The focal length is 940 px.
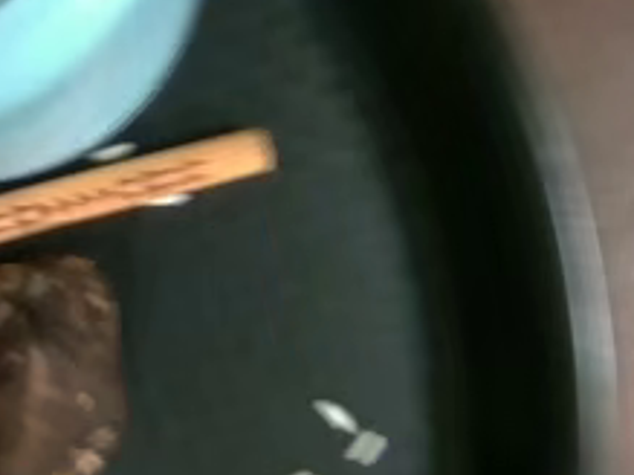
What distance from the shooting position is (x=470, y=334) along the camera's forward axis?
0.589 feet

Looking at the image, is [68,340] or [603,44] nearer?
[68,340]

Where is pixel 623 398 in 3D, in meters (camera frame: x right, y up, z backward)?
(0.056, -0.031, -0.192)

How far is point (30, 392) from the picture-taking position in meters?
0.146

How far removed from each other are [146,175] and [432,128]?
4.9 cm

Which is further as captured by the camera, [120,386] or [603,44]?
[603,44]

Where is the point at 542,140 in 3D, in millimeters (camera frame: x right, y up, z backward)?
(34, 15, -166)

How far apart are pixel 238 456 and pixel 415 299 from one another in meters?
0.043

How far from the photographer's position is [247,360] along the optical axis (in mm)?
173

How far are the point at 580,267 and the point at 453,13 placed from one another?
0.153 feet

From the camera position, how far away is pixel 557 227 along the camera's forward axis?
169 mm

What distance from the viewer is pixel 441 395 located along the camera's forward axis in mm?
182

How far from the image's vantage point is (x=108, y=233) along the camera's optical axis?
0.164 m

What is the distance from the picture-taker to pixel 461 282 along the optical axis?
0.583 ft

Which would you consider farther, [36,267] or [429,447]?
[429,447]

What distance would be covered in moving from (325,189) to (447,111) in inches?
0.92

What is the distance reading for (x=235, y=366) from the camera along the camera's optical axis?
0.568 feet

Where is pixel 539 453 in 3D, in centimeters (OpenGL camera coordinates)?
(3.8, -3.8, -17.6)

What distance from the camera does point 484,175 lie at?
0.170 meters
